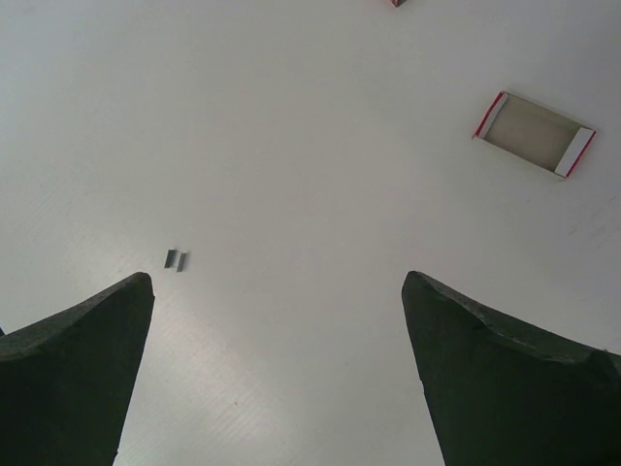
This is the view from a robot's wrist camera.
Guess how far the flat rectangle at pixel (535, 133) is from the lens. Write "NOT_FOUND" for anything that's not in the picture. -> Roughly 30.7 cm.
